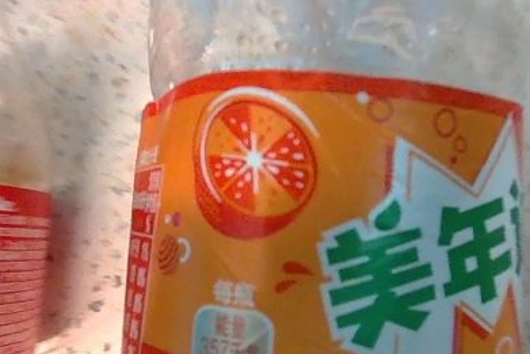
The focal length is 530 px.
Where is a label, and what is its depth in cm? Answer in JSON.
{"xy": [324, 326], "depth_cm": 5.9}
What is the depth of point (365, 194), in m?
0.06
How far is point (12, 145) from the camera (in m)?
0.13
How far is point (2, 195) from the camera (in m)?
0.12
